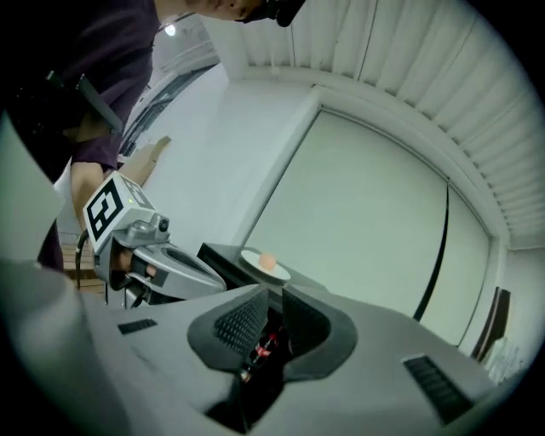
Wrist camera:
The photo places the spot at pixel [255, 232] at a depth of 0.974 m.
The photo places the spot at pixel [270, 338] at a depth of 0.380 m.
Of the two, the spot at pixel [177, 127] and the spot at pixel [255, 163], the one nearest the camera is the spot at pixel [255, 163].
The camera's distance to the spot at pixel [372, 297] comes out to 0.789 m.
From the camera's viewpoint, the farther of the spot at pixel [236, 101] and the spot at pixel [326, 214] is the spot at pixel [236, 101].
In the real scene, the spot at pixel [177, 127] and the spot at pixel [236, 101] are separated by 0.811 m, point to point.
